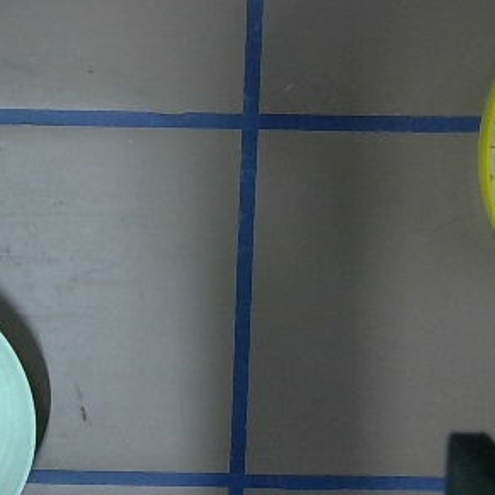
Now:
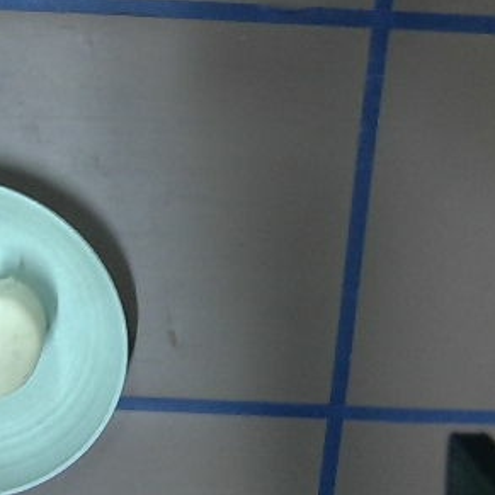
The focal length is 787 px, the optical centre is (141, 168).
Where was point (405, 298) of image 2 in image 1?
[293, 370]
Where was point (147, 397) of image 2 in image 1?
[61, 470]
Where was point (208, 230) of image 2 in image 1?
[110, 312]
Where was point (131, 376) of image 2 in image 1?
[46, 450]
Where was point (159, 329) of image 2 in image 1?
[70, 404]
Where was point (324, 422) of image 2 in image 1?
[226, 491]
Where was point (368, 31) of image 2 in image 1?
[239, 132]
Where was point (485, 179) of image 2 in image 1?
[354, 259]
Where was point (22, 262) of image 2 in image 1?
out of view
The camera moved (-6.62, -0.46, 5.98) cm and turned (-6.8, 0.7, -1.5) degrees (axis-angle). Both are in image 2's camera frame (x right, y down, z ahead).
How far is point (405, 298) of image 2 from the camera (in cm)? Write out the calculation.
Match in image 1: (293, 370)
Lens distortion: small
Without the rotation = (293, 370) rotated by (6.8, -0.7, 1.5) degrees = (276, 276)
Shift in x = 276 − 405 = -129 px
Pixels from centre = 276 − 141 = 135 px
Depth = (focal length × move right − pixels from centre × move ahead) ÷ shift = (787 × (-6.62) − 135 × 5.98) ÷ (-129) = (-5209.94 − 807.3) ÷ (-129) = -6017.24 ÷ (-129) = 46.6 cm
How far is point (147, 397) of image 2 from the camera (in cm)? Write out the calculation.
Match in image 1: (61, 470)
Lens distortion: small
Without the rotation = (61, 470) rotated by (6.8, -0.7, 1.5) degrees = (48, 365)
Shift in x = 48 − 147 = -99 px
Pixels from centre = 48 − 141 = -93 px
Depth = (focal length × move right − pixels from centre × move ahead) ÷ shift = (787 × (-6.62) − (-93) × 5.98) ÷ (-99) = (-5209.94 − (-556.14)) ÷ (-99) = -4653.8 ÷ (-99) = 47.0 cm
